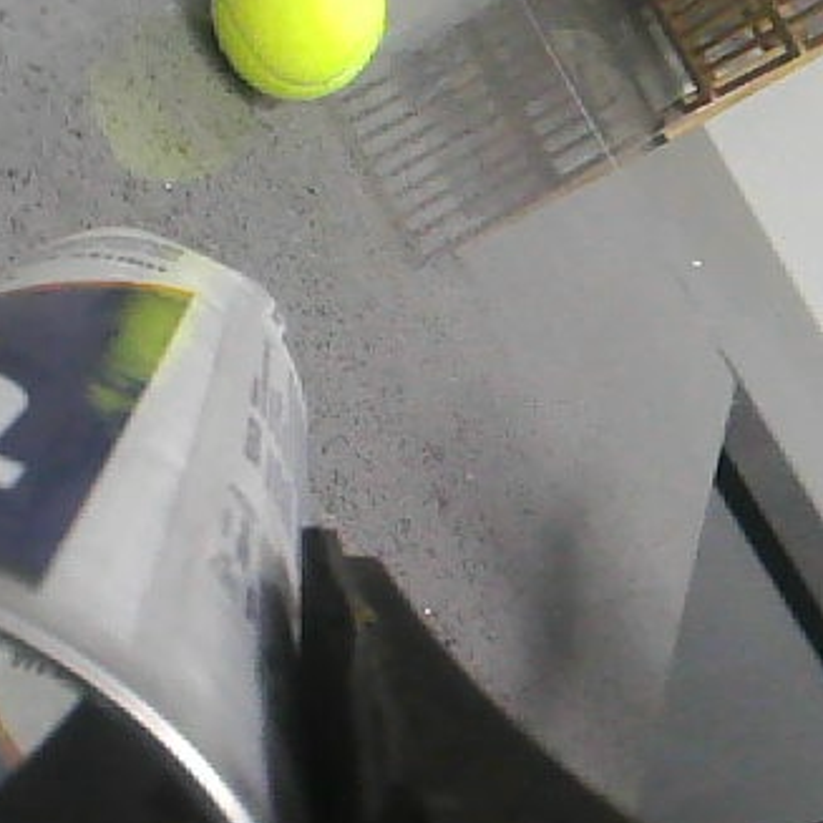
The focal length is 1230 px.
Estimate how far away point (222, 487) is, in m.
0.129
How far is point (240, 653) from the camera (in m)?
0.103
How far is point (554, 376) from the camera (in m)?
0.641
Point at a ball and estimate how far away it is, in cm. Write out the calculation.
Pixel: (298, 1)
Edges: (212, 7), (383, 7)
Size in pixels = 383 - 212 = 171 px
Physical size ≈ 6.5 cm
Depth = focal length × physical size / size in pixels = 1230 × 6.5 / 171 = 46.8 cm
